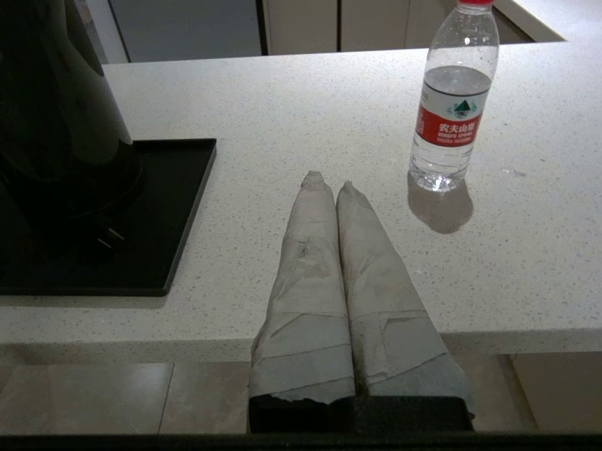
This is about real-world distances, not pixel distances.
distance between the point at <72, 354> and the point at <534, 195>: 47.5 centimetres.
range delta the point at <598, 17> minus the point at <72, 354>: 41.7 centimetres.
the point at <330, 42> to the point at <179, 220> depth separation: 127.3 centimetres.
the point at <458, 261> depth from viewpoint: 37.1 centimetres.
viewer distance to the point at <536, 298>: 34.1 centimetres.
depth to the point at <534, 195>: 42.8 centimetres.
